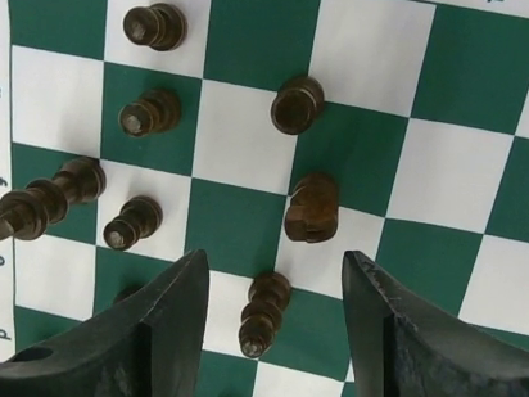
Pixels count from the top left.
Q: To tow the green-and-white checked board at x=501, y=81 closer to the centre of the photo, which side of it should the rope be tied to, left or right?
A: left
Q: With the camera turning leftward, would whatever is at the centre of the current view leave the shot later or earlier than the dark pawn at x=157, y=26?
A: earlier
